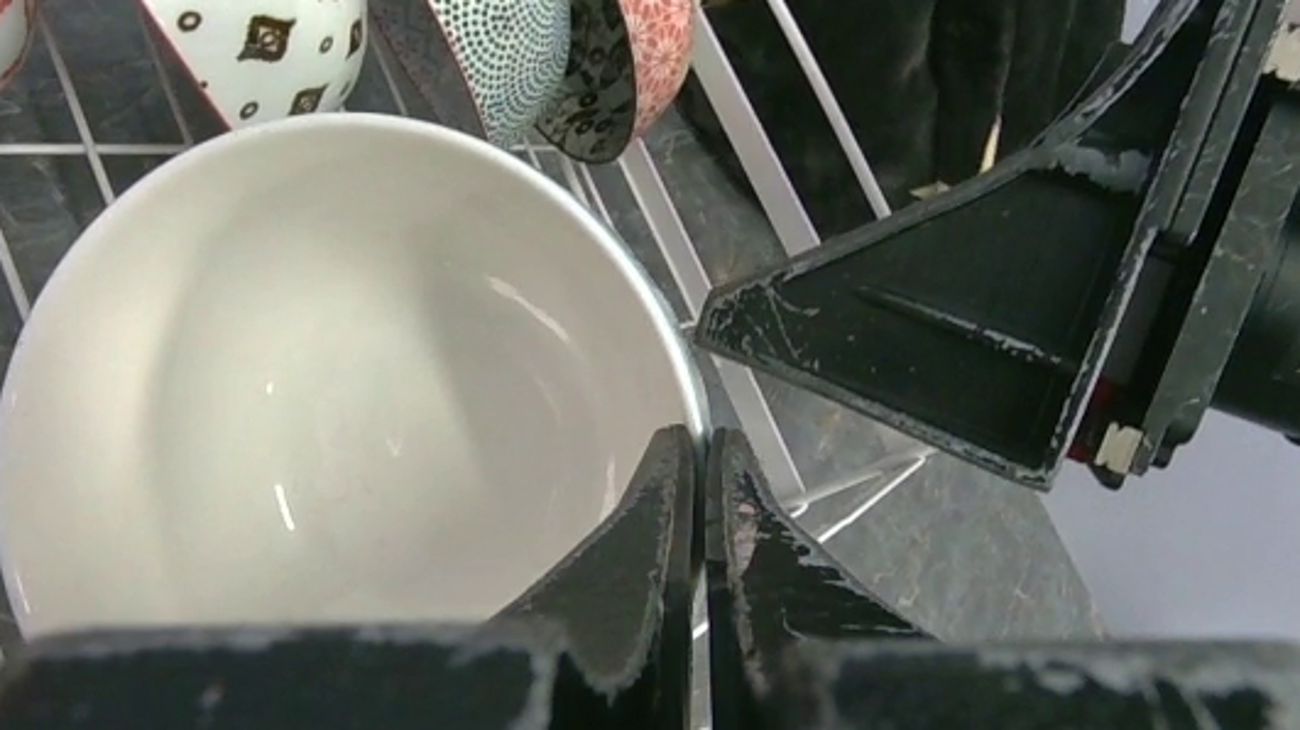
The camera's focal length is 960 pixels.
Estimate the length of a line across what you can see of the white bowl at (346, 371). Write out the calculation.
Actual span ≈ 10.2 cm
Edges: (6, 382), (686, 356)
Span in pixels = √((686 - 6)² + (382 - 356)²) = 680 px
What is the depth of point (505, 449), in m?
0.174
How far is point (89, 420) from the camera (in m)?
0.151
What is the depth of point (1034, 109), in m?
0.519
